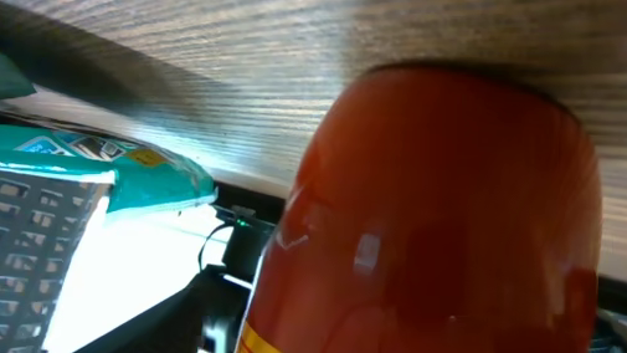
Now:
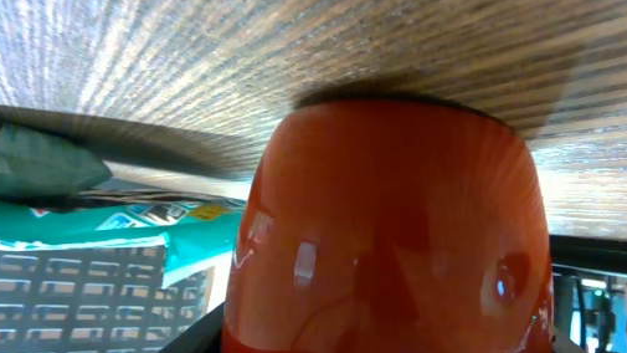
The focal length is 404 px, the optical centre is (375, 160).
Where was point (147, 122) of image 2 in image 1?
[124, 44]
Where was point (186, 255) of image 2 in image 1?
[129, 198]
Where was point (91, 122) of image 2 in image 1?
[42, 25]
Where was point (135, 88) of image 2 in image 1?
[155, 6]
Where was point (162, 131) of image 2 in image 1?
[133, 57]
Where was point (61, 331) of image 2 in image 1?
out of view
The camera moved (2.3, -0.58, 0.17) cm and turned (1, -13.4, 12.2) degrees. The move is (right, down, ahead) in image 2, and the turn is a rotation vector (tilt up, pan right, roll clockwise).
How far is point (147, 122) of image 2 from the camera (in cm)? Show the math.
In image 1: (124, 44)
Lens distortion: small
With the camera's turn undone = (124, 44) rotated by (-1, 13.4, -12.2) degrees = (225, 104)
Disparity in x = 225 − 147 = 78 px
Pixels from centre = 225 − 375 = -150 px
Depth = (focal length × move right − pixels from centre × move ahead) / disparity = (404 × 2.3 − (-150) × 0.17) / 78 = (929.2 − (-25.5)) / 78 = 954.7 / 78 = 12.2 cm
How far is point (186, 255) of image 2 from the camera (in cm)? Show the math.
In image 1: (129, 198)
Lens distortion: small
With the camera's turn undone = (129, 198) rotated by (-1, 13.4, -12.2) degrees = (256, 238)
Disparity in x = 256 − 186 = 70 px
Pixels from centre = 256 − 375 = -119 px
Depth = (focal length × move right − pixels from centre × move ahead) / disparity = (404 × 2.3 − (-119) × 0.17) / 70 = (929.2 − (-20.23)) / 70 = 949.43 / 70 = 13.6 cm
